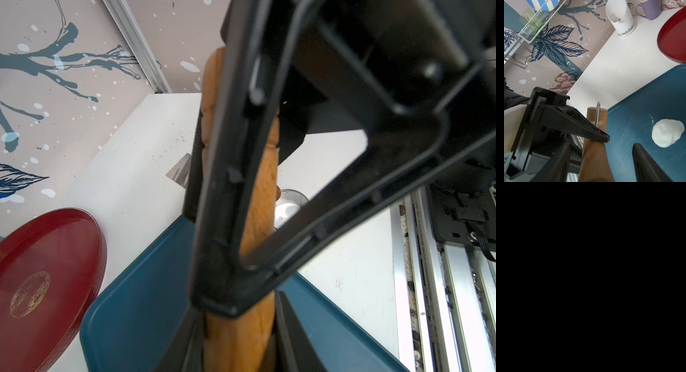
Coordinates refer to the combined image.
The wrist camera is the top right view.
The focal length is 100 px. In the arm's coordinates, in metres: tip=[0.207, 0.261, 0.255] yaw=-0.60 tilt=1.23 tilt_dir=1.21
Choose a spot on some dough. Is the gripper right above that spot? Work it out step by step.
Dough: pixel (667, 133)
Going straight down, the gripper lands at: (655, 168)
Gap right in the picture ≈ 0.052 m
Gap up in the picture ≈ 0.065 m
Picture right, in the arm's axes = (cos(yaw), sin(yaw)) = (cos(-0.60), sin(-0.60)) = (0.825, -0.565)
Picture up, in the arm's axes = (-sin(yaw), cos(yaw)) = (0.565, 0.825)
Move = gap right × picture right + gap up × picture up = 0.052 × (0.825, -0.565) + 0.065 × (0.565, 0.825) = (0.080, 0.024) m
New position = tip + move = (0.207, 0.261) + (0.080, 0.024) = (0.287, 0.285) m
Length of the move = √(0.080² + 0.024²) = 0.084 m
Lined up (within 0.02 m)? 0.084 ≥ 0.02, so no
